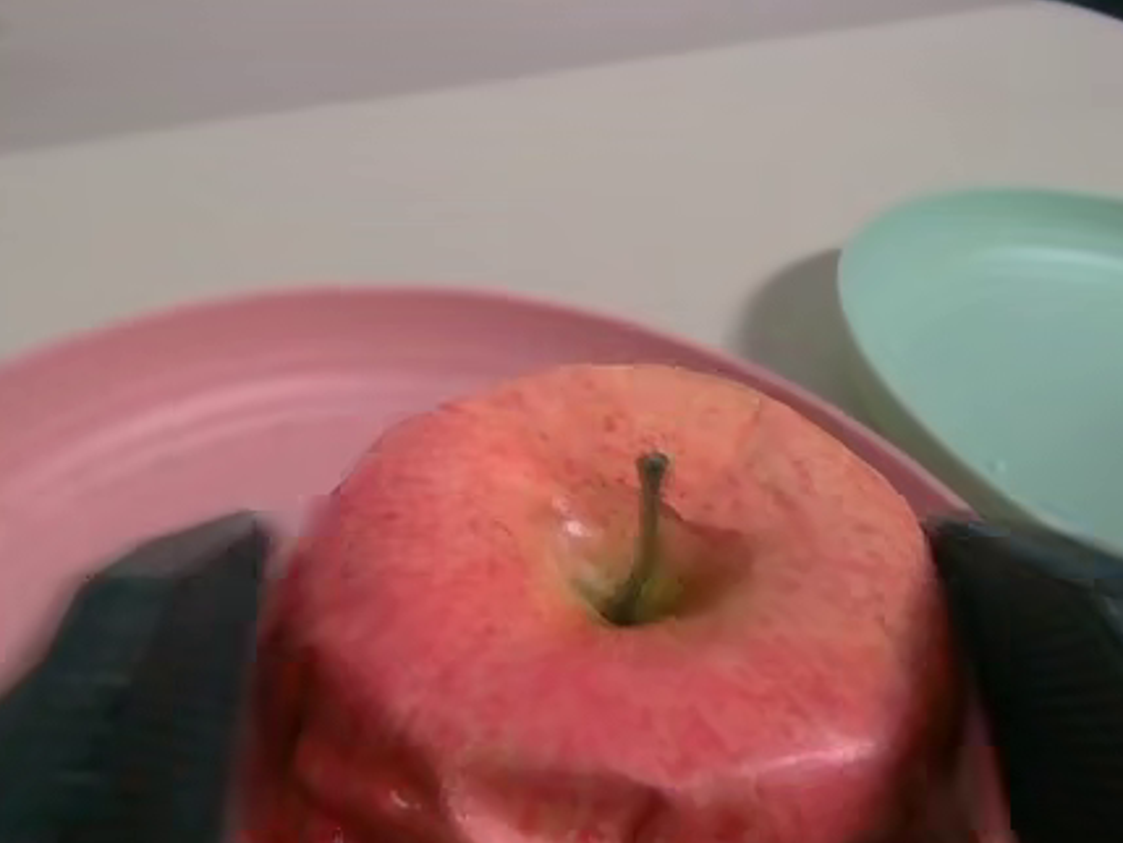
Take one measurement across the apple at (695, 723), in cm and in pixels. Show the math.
True size ≈ 6.1 cm
Edges: (257, 723), (962, 723)
Apparent size = 962 − 257 = 705 px
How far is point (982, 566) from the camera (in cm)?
9.0
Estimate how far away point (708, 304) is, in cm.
26.5
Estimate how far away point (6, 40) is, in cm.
36.5
